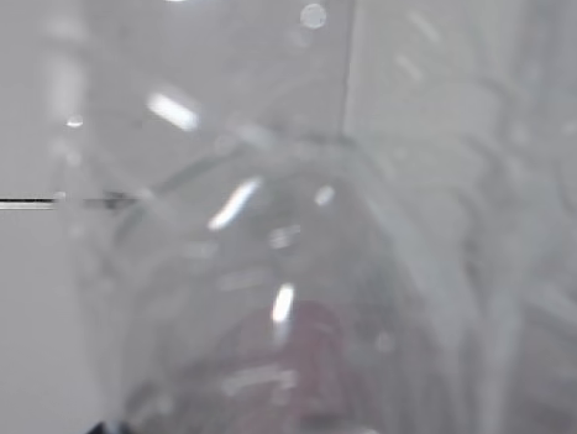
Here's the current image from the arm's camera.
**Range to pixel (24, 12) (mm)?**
429

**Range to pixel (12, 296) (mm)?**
431

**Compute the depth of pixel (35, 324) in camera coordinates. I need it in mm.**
433

